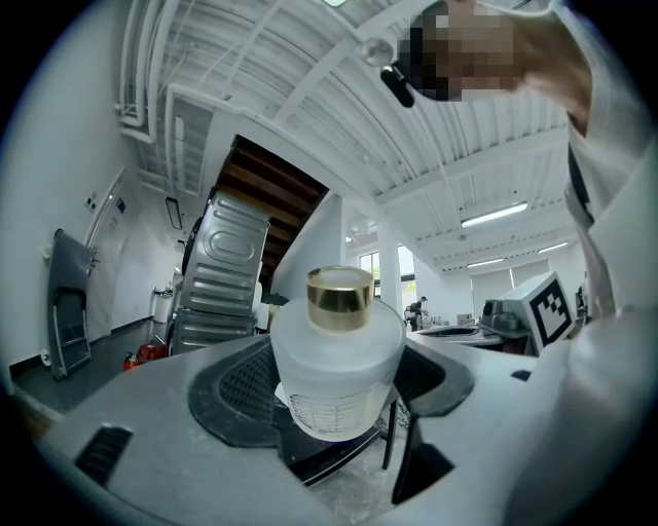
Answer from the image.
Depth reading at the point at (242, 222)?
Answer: ~1.0m
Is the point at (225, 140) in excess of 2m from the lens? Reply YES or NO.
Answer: NO
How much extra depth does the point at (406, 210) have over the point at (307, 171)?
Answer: ~0.9m
